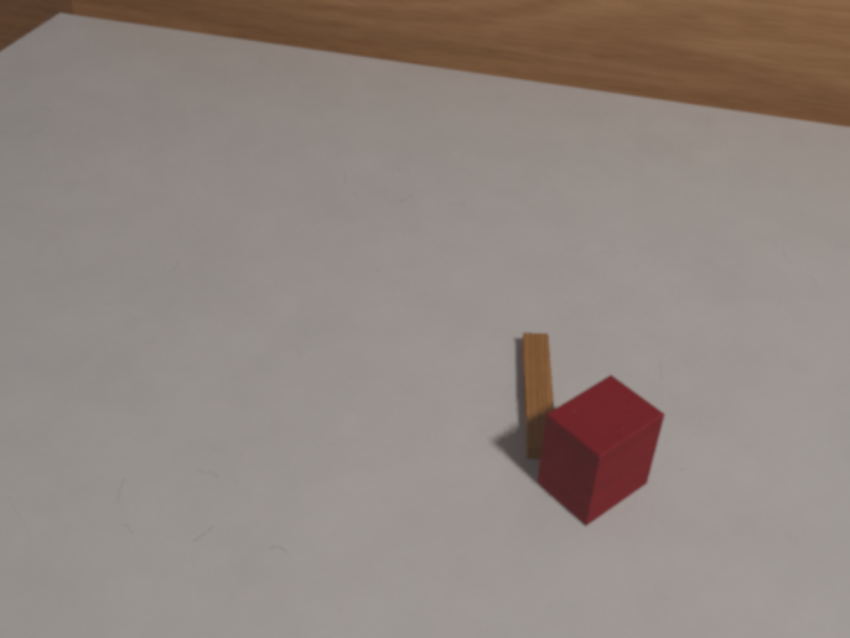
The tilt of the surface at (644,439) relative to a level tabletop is 90 deg.
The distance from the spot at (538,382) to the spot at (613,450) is 12 centimetres.
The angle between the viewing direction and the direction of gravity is 50 deg.
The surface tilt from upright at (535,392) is 90 deg.
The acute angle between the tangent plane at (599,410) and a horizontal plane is 0 deg.
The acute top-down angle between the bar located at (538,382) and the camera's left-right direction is 87 deg.
